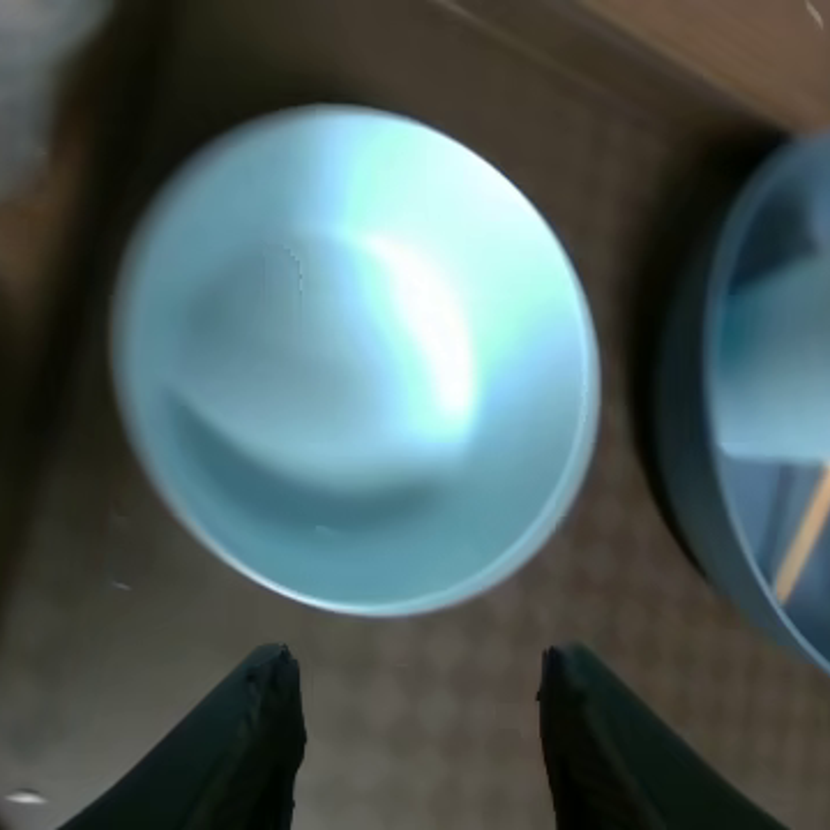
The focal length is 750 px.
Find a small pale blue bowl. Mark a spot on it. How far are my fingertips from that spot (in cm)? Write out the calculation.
Where the fingertips would meet: at (406, 681), depth ≈ 9.5 cm
Small pale blue bowl: at (353, 344), depth ≈ 22.3 cm
Ahead = object depth - fingertip depth = 22.3 - 9.5 = 12.8 cm
Right of the fingertips ≈ -1.7 cm
Down from the fingertips ≈ -5.5 cm
Straight-line distance = √(ahead² + right² + down²) = √(12.8² + (-1.7)² + (-5.5)²) = 14.0 cm
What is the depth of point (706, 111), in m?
0.304
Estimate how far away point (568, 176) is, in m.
0.267
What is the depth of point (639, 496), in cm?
26.6
